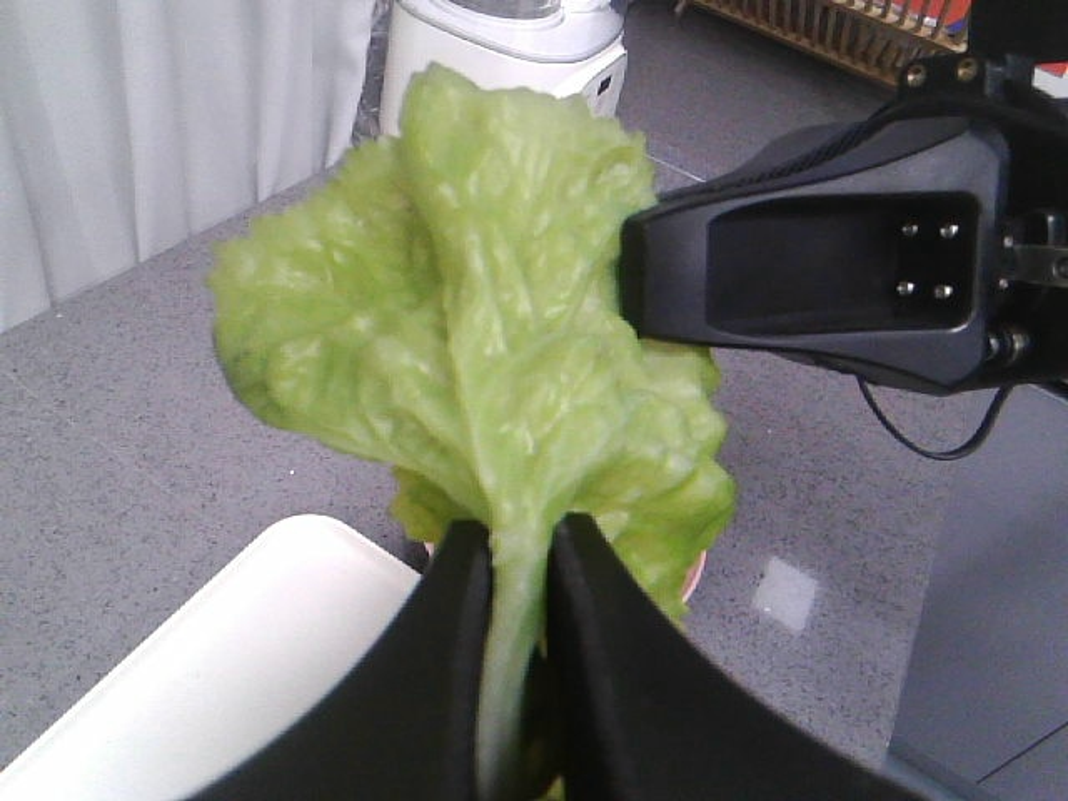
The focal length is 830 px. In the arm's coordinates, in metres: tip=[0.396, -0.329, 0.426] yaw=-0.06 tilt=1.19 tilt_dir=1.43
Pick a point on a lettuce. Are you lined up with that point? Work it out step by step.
Lettuce: at (484, 317)
Spot straight below the gripper: (513, 570)
Gap right in the image ≈ -0.010 m
Gap up in the image ≈ 0.026 m
Image right, in the arm's axes = (cos(yaw), sin(yaw)) = (cos(-0.06), sin(-0.06)) = (0.998, -0.060)
Image up, in the arm's axes = (-sin(yaw), cos(yaw)) = (0.060, 0.998)
Move = gap right * image right + gap up * image up = -0.010 * (0.998, -0.060) + 0.026 * (0.060, 0.998) = (-0.008, 0.027) m
Target = tip + move = (0.396, -0.329) + (-0.008, 0.027) = (0.388, -0.302) m
Length of the move = sqrt((-0.008)^2 + 0.027^2) = 0.028 m
Lined up (within 0.02 m)? 0.028 >= 0.02, so no
